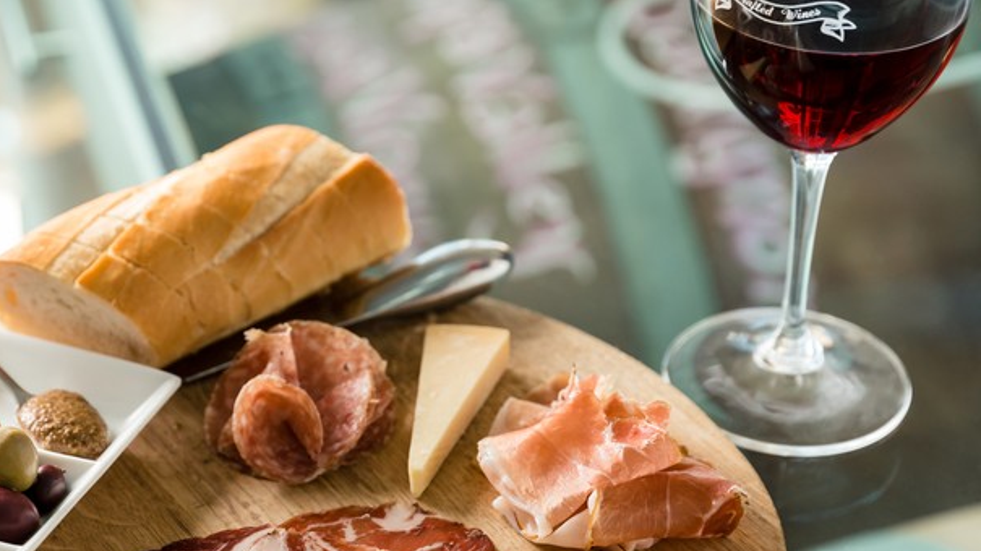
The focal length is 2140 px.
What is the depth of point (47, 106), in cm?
98.8
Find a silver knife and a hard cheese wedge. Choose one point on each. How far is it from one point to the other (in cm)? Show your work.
Silver knife: at (380, 295), depth ≈ 89.2 cm
Hard cheese wedge: at (451, 391), depth ≈ 84.2 cm
Difference across the image ≈ 4.7 cm
Depth difference = 89.2 − 84.2 = 5.0 cm
Straight-line distance = √(difference across the image² + depth difference²) = √(4.7² + 5.0²) = 6.9 cm
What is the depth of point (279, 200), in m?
0.872
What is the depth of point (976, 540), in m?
0.806
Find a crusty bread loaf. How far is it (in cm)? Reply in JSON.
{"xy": [198, 248], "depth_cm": 85.4}
